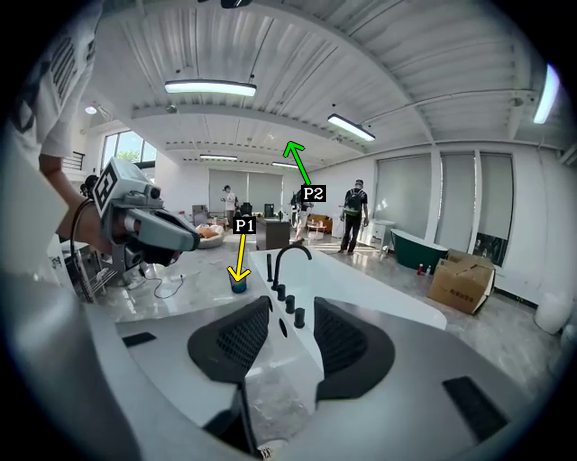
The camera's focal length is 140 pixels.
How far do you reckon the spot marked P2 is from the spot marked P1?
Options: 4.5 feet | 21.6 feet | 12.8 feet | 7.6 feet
12.8 feet
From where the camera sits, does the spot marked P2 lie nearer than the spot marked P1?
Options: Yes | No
No
